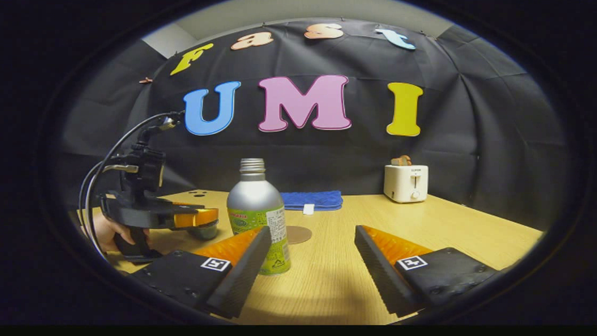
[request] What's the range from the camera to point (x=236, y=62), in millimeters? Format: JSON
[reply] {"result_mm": 595}
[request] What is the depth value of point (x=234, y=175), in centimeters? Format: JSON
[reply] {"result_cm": 69.9}
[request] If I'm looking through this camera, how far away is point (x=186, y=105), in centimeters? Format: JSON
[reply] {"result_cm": 61.9}
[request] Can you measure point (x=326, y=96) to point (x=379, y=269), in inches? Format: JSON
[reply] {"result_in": 24.6}
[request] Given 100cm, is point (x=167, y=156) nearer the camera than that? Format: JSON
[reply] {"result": true}
